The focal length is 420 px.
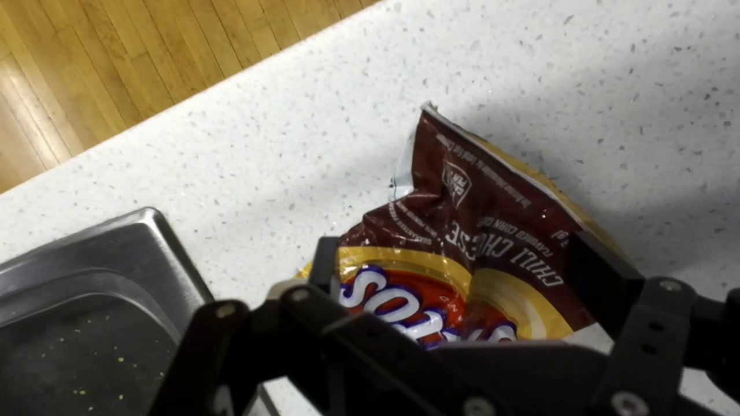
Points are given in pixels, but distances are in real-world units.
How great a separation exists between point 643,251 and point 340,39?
0.173 metres

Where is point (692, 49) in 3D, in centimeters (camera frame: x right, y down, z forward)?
(12.9, -6.2, 17.1)

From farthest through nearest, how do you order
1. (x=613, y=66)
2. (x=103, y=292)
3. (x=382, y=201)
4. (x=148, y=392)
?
(x=148, y=392) → (x=103, y=292) → (x=382, y=201) → (x=613, y=66)

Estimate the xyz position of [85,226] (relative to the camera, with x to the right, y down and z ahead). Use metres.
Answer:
(-0.177, 0.014, 0.259)

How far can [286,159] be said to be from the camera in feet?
0.722

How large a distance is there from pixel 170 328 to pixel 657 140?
29.0 centimetres

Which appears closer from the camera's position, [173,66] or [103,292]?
[103,292]

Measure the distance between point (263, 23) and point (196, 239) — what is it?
96.4 cm

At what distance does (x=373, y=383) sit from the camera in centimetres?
8.4

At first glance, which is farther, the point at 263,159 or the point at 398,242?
the point at 263,159

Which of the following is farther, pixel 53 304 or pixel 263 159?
pixel 53 304

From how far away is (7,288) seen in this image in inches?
11.23

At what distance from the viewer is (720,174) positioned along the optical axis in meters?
0.183

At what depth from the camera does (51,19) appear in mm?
1177

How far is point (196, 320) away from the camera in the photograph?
0.336 ft

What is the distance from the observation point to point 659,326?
3.56 inches

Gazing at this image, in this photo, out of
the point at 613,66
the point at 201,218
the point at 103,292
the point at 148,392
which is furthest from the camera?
the point at 148,392

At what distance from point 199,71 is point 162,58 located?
0.113 metres

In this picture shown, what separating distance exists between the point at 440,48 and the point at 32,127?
1.553 metres

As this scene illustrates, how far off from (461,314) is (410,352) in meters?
0.106

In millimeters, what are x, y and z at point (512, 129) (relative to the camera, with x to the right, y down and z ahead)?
(64, -34, 194)

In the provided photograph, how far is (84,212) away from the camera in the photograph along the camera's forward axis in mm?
257

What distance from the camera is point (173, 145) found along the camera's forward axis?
0.756 feet
